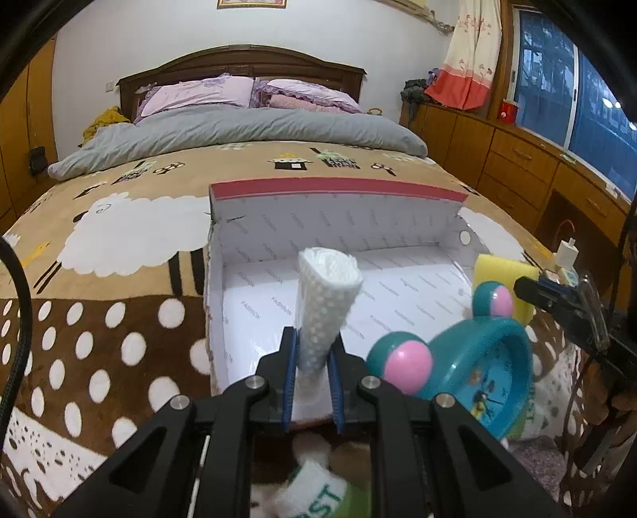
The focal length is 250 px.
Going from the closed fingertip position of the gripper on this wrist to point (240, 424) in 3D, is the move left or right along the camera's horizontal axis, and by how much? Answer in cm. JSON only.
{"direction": "left", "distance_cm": 1.9}

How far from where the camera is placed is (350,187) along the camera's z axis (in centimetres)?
20.1

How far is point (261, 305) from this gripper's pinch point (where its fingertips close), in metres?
0.086

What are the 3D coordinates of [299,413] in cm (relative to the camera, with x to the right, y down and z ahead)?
(-0.5, 8.2, 12.6)

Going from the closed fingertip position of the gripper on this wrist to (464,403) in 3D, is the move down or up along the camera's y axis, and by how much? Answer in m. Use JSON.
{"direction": "down", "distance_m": 0.035}

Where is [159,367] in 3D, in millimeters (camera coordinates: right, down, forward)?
(-113, 72, 151)

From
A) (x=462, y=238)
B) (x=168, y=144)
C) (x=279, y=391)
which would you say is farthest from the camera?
(x=168, y=144)

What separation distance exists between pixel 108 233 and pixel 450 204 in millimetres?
467

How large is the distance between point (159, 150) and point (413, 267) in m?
0.874

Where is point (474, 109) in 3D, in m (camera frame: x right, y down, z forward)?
(1.311, -1.286, 1.260)

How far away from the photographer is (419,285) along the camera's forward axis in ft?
0.796

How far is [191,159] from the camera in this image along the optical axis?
577mm

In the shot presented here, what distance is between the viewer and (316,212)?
21.6cm

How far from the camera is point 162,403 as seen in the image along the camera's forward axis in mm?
132

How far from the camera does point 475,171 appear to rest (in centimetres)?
125.1

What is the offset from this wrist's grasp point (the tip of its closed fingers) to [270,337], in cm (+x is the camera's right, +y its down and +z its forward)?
(-3.0, 1.6, 5.5)

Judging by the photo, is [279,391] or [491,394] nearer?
[279,391]

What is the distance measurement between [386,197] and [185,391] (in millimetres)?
235

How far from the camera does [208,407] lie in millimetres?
69

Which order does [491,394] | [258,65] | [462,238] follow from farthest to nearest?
1. [258,65]
2. [462,238]
3. [491,394]

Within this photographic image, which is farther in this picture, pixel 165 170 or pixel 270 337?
pixel 165 170

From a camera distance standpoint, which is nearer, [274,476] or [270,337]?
[274,476]

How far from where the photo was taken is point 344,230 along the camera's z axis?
23.9 centimetres

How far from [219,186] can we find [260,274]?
0.093m

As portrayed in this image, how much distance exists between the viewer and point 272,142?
0.755 m

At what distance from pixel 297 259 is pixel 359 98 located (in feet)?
7.246

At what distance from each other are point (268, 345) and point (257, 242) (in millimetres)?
99
